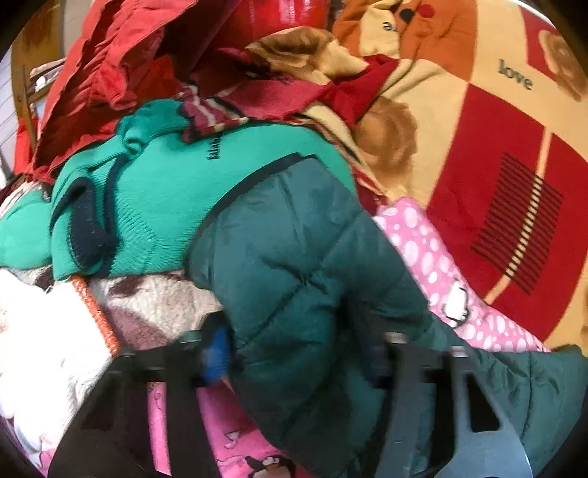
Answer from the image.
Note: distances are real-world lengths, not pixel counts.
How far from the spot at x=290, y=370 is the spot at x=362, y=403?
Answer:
Approximately 4.0 centimetres.
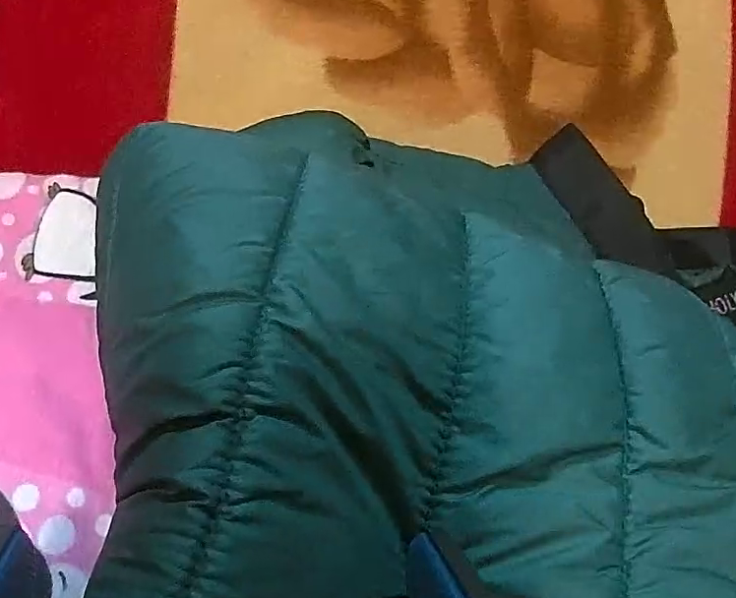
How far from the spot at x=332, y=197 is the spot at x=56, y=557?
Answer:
Approximately 11.1 centimetres.
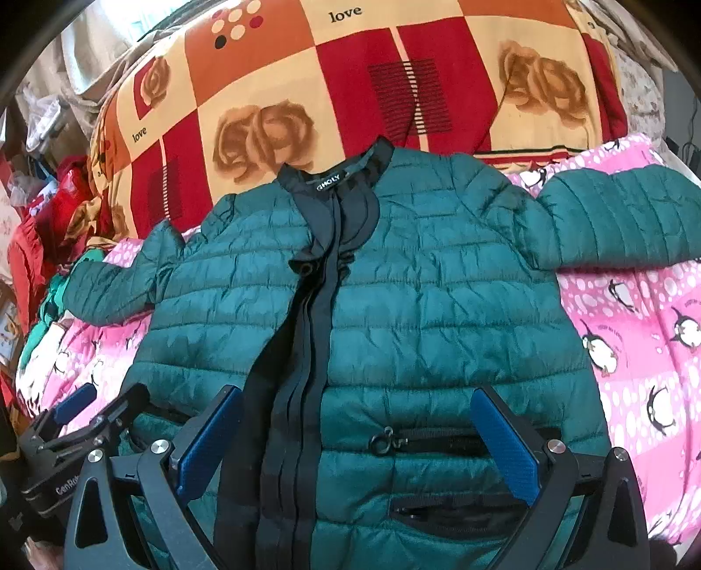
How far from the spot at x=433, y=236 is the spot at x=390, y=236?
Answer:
Approximately 4.3 centimetres.
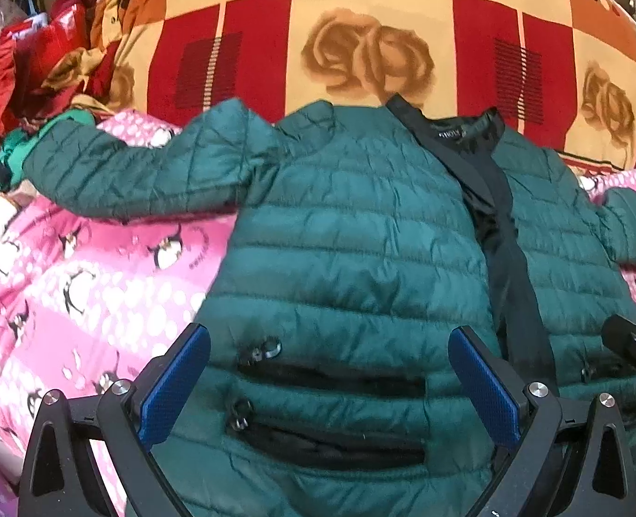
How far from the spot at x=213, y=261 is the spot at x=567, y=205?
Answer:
Approximately 43.4 centimetres.
